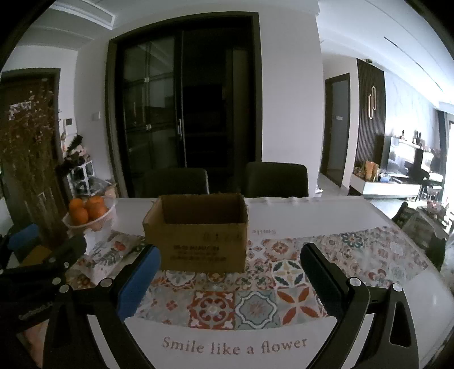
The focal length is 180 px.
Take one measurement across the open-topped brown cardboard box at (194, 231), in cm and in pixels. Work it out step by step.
Physical size ≈ 20.7 cm
Opposite edges: (194, 194), (196, 272)
Size in the image = √((196 - 194)² + (272 - 194)²) = 78 px
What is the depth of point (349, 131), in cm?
233.0
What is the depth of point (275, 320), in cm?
28.2
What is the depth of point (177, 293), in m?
0.348
